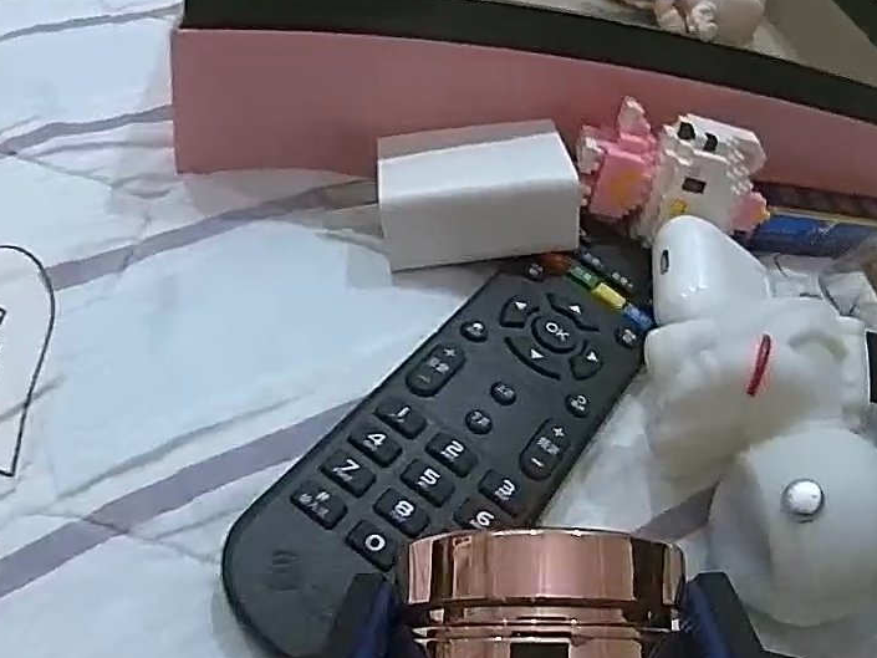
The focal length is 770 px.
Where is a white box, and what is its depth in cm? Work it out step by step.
Location: (458, 193)
Edges: (379, 205), (579, 182)
Apparent span = sqrt((579 - 379)**2 + (205 - 182)**2) = 201 px
True span ~ 4.9 cm
Distance from the camera = focal length * true span / apparent span = 770 * 4.9 / 201 = 18.8 cm
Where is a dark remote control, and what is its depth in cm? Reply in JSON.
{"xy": [472, 434], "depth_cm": 15.7}
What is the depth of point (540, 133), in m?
0.200
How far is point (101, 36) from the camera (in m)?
0.220
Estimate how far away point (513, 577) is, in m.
0.100
